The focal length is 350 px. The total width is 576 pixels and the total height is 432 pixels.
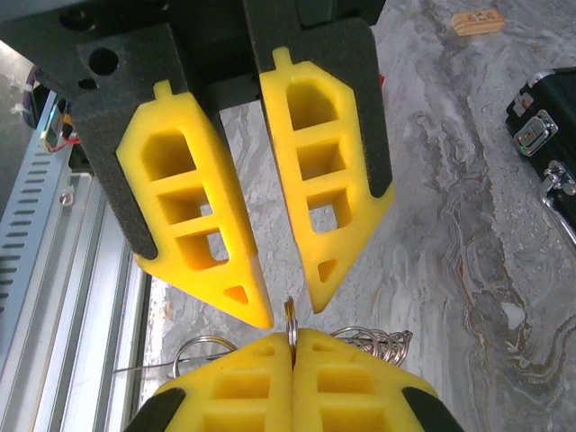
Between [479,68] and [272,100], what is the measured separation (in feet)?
1.478

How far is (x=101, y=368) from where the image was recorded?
0.254 meters

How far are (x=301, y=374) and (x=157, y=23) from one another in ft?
0.264

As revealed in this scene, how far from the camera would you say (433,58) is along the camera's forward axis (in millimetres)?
434

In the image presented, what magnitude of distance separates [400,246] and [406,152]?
0.107 m

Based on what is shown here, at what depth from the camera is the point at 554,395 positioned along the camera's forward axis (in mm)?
254

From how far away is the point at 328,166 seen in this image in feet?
0.307

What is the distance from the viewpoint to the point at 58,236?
0.990ft

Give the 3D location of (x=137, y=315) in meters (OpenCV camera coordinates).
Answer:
(-0.119, 0.078, 0.273)

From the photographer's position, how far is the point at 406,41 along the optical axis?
1.469 ft

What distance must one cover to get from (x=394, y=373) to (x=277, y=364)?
23 mm

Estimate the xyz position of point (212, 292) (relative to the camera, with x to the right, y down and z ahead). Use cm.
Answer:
(-1.9, 1.9, 8.7)

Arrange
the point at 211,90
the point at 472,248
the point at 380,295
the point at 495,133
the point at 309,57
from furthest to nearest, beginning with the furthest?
the point at 495,133, the point at 472,248, the point at 380,295, the point at 211,90, the point at 309,57

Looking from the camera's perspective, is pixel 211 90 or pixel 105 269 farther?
pixel 105 269

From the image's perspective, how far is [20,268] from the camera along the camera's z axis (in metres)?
0.287

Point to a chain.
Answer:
(382, 338)

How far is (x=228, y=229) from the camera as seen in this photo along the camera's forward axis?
8.4cm

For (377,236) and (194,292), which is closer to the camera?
(194,292)
